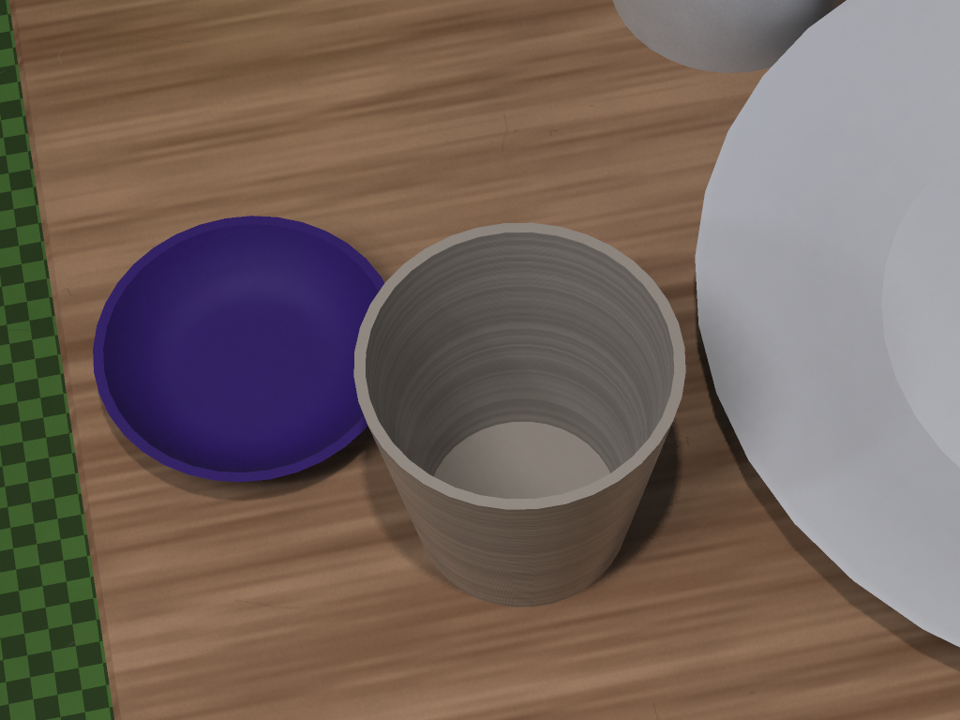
**Question:** Report the depth value at the surface at column 53, row 397. Measure in inches. Format: JSON
**Answer:** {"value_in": 62.5}

**Question:** How far is the surface at column 924, row 266 from where the picture was taken in inches? Format: JSON
**Answer:** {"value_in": 32.7}

**Question:** Let me know the depth of the cup at column 520, row 403. Measure in inches. Format: JSON
**Answer:** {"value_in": 31.5}

**Question:** What is the distance between the bowl at column 237, row 348 and the cup at column 520, row 403, measured point to point in inches? Format: JSON
**Answer:** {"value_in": 3.4}

